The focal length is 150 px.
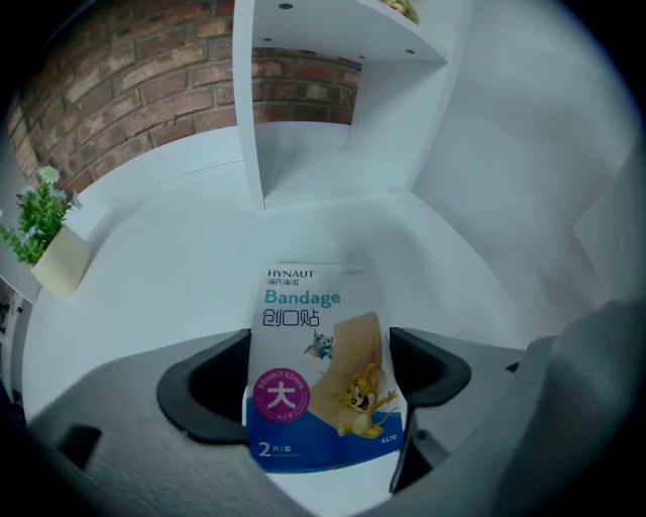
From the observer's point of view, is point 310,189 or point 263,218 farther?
point 310,189

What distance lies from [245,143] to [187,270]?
0.453 feet

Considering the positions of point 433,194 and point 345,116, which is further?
point 433,194

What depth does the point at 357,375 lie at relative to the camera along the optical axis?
8.0 cm

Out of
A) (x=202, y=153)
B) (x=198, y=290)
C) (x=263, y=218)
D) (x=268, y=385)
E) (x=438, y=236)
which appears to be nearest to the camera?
(x=268, y=385)

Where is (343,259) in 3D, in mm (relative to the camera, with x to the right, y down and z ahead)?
(21, 3, 151)

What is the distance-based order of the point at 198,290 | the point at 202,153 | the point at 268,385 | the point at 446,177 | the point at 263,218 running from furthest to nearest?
1. the point at 446,177
2. the point at 202,153
3. the point at 263,218
4. the point at 198,290
5. the point at 268,385

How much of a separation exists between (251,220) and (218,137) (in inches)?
10.53

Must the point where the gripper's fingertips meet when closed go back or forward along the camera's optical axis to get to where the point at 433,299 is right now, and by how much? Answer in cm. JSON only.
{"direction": "forward", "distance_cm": 2.7}

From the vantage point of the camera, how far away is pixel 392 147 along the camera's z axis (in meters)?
0.26

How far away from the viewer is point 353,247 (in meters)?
0.16

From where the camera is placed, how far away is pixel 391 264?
0.16m

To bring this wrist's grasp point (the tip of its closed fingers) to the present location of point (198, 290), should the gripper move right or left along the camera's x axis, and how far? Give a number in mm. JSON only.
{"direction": "left", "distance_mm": 119}

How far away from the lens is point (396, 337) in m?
0.09

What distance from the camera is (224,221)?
16.1 centimetres

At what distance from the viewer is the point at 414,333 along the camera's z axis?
8.0 cm

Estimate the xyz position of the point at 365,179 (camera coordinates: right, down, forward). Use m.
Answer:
(0.079, -0.142, 0.260)

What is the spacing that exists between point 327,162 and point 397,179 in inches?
5.77

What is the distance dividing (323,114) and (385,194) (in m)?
0.34

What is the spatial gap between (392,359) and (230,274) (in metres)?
0.15

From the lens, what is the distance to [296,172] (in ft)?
0.78

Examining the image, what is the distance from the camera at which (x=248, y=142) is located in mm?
123

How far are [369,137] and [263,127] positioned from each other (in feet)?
0.80

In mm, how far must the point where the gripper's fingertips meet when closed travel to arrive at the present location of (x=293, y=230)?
106

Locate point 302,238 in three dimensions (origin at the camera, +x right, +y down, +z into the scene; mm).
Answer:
(-22, -18, 159)

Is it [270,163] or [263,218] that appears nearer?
[263,218]

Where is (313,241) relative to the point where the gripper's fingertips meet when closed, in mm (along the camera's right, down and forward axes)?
(-18, -68, 49)
